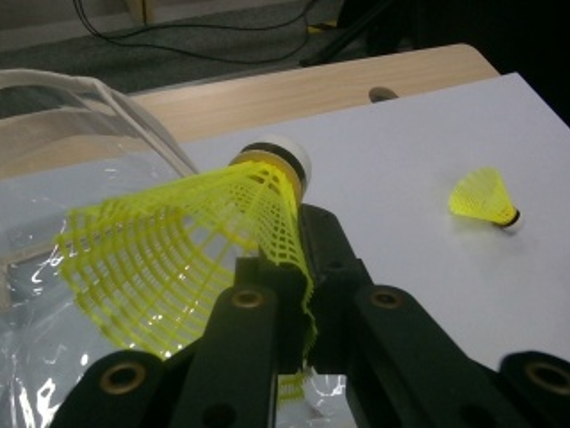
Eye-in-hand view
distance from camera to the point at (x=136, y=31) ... 1.47 metres
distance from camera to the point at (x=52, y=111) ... 0.26 metres
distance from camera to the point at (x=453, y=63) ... 0.67 metres
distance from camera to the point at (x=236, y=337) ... 0.06 metres
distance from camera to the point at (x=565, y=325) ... 0.44 metres
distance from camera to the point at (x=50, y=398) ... 0.29 metres
